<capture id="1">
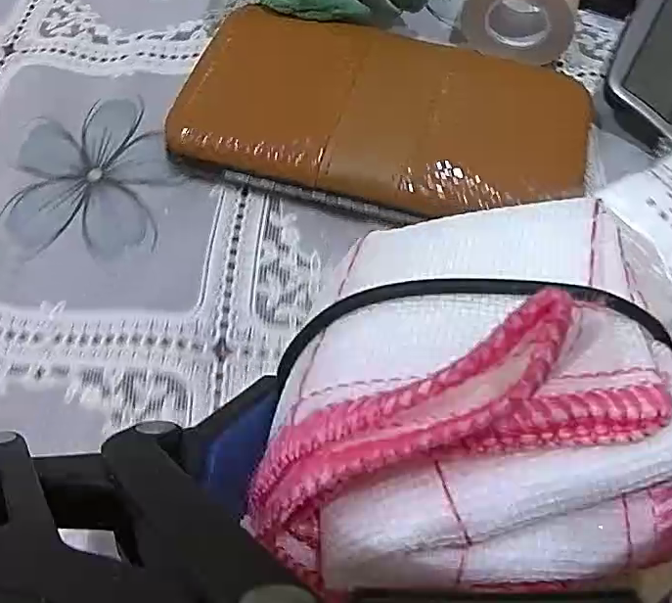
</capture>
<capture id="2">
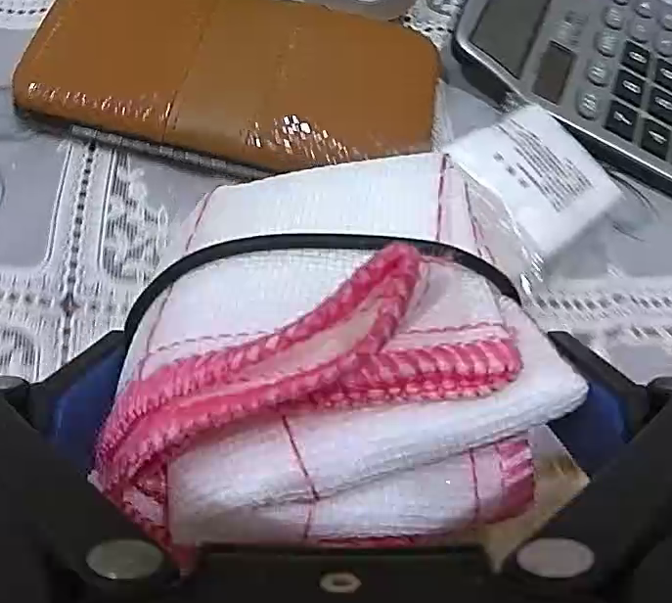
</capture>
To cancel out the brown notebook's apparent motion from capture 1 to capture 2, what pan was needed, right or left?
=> left
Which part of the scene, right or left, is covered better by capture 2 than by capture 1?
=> right
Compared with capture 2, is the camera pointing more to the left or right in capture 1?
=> left
